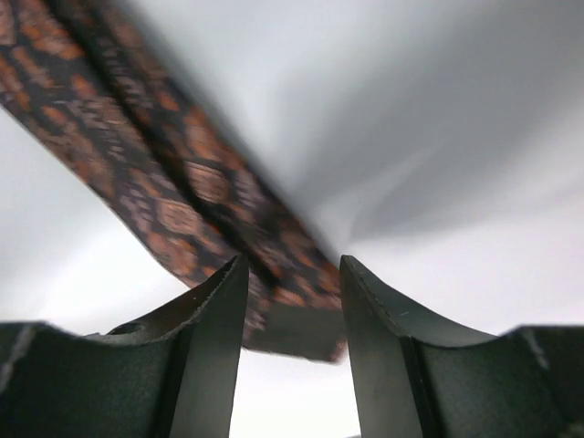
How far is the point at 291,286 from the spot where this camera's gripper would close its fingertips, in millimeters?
31

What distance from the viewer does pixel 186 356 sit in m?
0.067

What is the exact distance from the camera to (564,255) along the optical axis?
0.517ft

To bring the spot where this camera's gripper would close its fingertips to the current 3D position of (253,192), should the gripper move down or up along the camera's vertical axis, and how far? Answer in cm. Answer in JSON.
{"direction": "up", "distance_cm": 2.9}

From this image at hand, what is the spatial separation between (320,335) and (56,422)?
16.9 centimetres

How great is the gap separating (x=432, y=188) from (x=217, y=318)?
99 millimetres

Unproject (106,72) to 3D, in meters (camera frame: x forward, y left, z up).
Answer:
(0.124, 0.067, 0.052)

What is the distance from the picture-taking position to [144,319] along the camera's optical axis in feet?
0.270

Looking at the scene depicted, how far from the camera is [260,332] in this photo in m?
0.196

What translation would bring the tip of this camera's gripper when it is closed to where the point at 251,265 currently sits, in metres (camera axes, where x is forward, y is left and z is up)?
(0.018, 0.020, -0.004)

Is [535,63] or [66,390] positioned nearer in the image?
[66,390]

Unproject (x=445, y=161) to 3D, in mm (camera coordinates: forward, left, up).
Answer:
(137, -58, 23)

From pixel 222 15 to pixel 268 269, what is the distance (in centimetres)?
10.6

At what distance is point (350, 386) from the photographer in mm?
234

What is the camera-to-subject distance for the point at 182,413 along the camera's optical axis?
68mm

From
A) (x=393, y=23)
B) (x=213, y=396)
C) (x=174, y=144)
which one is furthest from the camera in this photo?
(x=174, y=144)

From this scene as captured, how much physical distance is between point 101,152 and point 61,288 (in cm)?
11.2

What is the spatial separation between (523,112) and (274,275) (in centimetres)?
12.1

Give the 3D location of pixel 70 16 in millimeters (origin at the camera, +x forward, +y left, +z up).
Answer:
(115, 74, 67)

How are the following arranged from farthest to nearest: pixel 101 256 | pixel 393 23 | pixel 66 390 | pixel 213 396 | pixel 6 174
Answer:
pixel 101 256 > pixel 6 174 > pixel 393 23 > pixel 213 396 > pixel 66 390

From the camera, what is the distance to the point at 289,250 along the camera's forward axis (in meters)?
0.162

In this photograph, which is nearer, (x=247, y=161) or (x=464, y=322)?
(x=247, y=161)

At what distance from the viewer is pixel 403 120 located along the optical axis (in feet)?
0.424

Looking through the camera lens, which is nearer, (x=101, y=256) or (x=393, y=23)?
(x=393, y=23)

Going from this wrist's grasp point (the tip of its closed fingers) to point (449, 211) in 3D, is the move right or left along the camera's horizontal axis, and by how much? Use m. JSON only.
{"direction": "right", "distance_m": 0.066}

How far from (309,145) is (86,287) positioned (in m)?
0.157

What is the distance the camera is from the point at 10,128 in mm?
147
